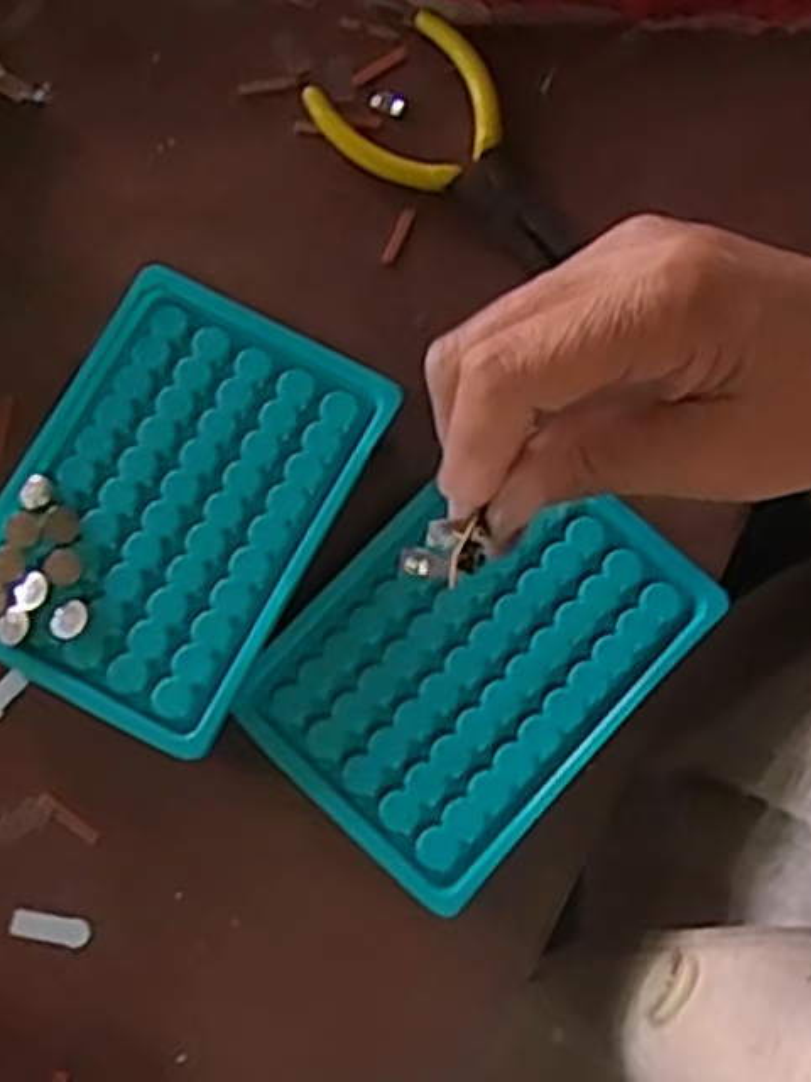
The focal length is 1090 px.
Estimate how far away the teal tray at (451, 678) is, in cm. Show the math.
Edge pixels: (617, 499), (332, 822)
Real span ≈ 13.6 cm
Span in the image = √((617 - 332)² + (822 - 499)²) = 431 px
Depth = focal length × real span / span in the image = 1090 × 13.6 / 431 = 34.4 cm
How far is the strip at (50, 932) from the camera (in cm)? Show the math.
Edge pixels: (8, 920), (91, 937)
Real span ≈ 2.5 cm
Span in the image = √((91 - 8)² + (937 - 920)²) = 85 px
Depth = focal length × real span / span in the image = 1090 × 2.5 / 85 = 32.1 cm
